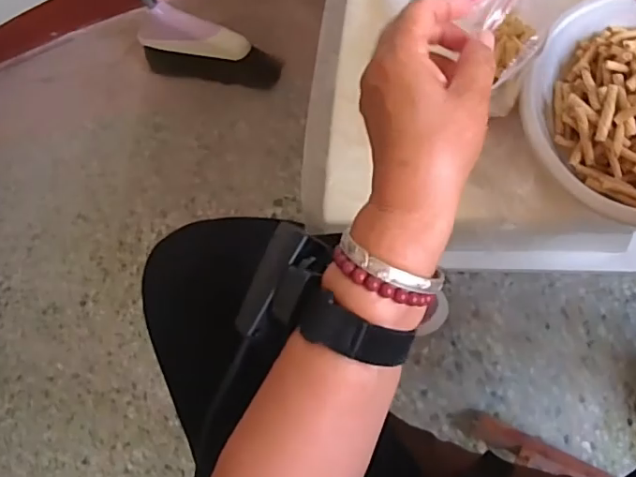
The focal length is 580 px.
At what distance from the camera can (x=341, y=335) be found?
11.49 inches

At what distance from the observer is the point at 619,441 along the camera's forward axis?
744 mm

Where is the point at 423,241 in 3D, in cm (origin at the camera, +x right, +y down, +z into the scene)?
(5.3, 0.2, 28.9)

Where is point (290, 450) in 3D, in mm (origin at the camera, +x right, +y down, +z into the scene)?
(-18, 111, 293)

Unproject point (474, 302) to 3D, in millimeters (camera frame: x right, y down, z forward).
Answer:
(246, 100, 885)

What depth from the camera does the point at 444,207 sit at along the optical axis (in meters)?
0.289

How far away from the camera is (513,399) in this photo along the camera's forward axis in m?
0.828

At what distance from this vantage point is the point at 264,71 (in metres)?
1.108

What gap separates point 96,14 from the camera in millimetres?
1422

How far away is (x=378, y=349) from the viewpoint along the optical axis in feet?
0.984

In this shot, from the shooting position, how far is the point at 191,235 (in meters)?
0.507

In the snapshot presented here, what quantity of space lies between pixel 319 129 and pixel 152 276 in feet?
0.674

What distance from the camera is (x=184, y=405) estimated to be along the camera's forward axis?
0.479 meters

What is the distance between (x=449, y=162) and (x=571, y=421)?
2.192 feet
